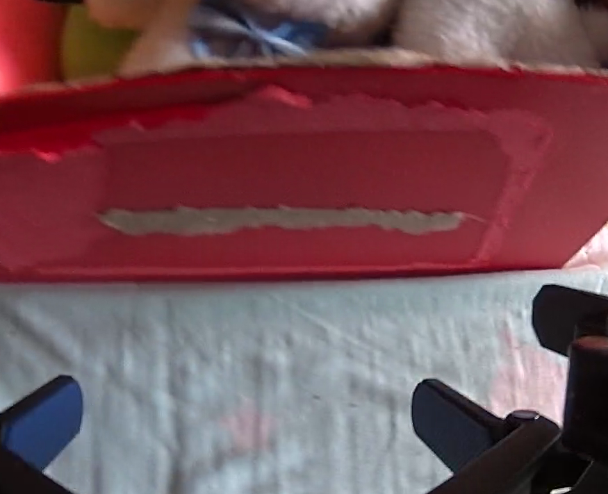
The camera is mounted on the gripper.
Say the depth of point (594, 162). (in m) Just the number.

0.138

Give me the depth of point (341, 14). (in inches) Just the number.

5.3

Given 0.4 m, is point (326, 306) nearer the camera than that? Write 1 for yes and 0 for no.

1

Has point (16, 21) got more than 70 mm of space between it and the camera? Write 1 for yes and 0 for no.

1

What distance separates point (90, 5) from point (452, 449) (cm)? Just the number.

16.3

